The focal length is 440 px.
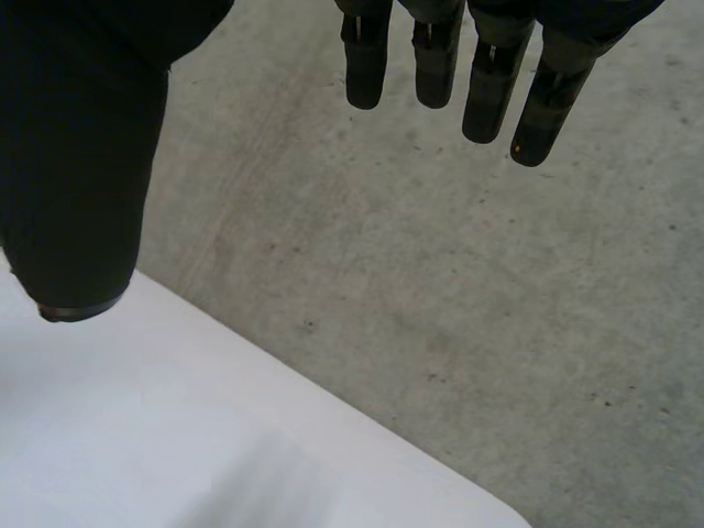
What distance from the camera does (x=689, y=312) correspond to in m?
0.592

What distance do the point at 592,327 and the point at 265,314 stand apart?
0.486 meters

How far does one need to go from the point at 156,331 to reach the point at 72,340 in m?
0.120

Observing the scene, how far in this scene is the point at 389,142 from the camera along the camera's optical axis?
64.2cm

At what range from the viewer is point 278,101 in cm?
66.5

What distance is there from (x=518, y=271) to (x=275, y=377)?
38.4cm

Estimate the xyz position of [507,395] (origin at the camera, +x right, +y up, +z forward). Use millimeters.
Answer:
(236, -200, 640)

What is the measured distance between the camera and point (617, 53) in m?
0.584

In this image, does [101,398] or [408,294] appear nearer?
[101,398]

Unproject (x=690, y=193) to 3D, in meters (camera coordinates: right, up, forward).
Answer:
(0.464, 0.091, 0.582)

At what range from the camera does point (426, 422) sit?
66.3 cm

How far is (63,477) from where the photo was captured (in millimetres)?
310

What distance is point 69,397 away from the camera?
380mm

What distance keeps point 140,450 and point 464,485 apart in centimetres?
46.8

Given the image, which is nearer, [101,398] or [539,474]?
[101,398]

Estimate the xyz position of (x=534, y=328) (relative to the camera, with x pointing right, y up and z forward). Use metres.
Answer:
(0.270, -0.099, 0.627)

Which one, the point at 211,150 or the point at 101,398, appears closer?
the point at 101,398

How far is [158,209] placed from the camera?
71.0 cm

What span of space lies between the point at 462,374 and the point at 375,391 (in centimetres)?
13.5

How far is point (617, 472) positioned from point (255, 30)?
2.790ft

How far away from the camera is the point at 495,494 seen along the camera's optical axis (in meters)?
0.653
